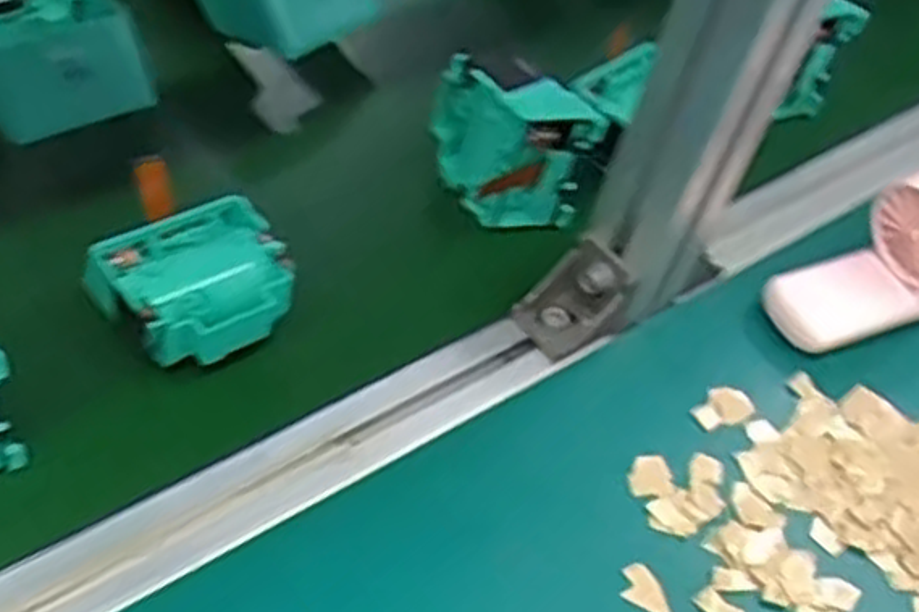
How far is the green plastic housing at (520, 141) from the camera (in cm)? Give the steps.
Endpoints: (435, 94), (604, 141)
True size ≈ 8.9 cm
Apparent size = √((604 − 435)² + (141 − 94)²) = 175 px
Focal length ≈ 1070 px
Distance from the camera = focal length × true size / apparent size = 1070 × 8.9 / 175 = 54.4 cm
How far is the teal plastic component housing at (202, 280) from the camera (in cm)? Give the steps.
Endpoints: (99, 310), (285, 244)
True size ≈ 8.7 cm
Apparent size = √((285 − 99)² + (310 − 244)²) = 197 px
Distance from the camera = focal length × true size / apparent size = 1070 × 8.7 / 197 = 47.3 cm
